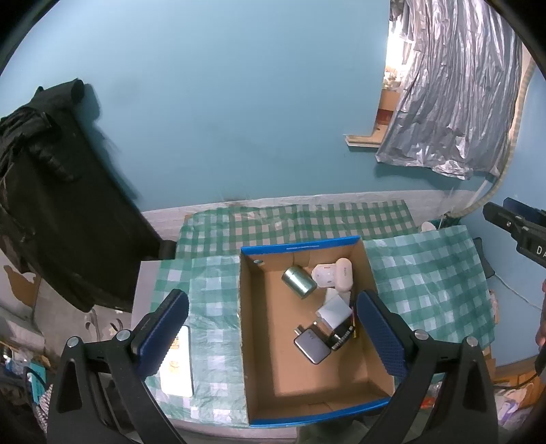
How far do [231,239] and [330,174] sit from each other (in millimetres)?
512

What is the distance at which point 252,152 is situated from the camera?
737 millimetres

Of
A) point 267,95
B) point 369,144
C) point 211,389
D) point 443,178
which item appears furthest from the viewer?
point 443,178

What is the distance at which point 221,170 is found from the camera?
0.798 m

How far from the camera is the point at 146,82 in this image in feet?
1.469

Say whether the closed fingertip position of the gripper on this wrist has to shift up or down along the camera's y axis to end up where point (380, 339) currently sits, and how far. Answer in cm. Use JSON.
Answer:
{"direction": "down", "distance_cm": 1.8}

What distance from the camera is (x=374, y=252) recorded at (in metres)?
0.457

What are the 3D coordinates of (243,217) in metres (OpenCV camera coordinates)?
(-0.127, -0.058, 0.953)

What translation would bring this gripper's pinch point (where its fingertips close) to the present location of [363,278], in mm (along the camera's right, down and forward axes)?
(169, 56, 222)

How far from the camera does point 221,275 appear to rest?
17.83 inches

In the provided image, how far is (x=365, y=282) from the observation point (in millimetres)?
341

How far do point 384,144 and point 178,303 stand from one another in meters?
0.763

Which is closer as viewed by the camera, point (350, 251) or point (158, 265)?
point (350, 251)

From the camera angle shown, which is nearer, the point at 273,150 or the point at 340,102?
the point at 340,102

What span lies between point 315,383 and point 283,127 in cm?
72.2

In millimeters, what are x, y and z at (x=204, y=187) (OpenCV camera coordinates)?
(-294, -185, 870)

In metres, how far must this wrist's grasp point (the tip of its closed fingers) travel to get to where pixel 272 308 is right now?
0.301

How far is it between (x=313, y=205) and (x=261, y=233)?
0.269m

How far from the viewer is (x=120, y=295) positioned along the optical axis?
2.431 feet

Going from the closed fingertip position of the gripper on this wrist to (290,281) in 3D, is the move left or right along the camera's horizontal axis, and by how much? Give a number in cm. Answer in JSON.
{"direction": "right", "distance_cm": 3.7}

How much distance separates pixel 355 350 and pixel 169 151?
85.1cm

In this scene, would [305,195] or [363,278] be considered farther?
[305,195]

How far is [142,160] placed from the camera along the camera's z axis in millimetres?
707

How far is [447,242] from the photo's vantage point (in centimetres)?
44.4

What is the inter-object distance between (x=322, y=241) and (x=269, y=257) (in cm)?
10.6

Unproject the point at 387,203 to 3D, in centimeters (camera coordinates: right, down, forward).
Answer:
(58.1, -13.1, 93.4)

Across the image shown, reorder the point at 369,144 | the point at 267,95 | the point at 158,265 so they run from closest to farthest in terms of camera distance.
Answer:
the point at 158,265
the point at 267,95
the point at 369,144
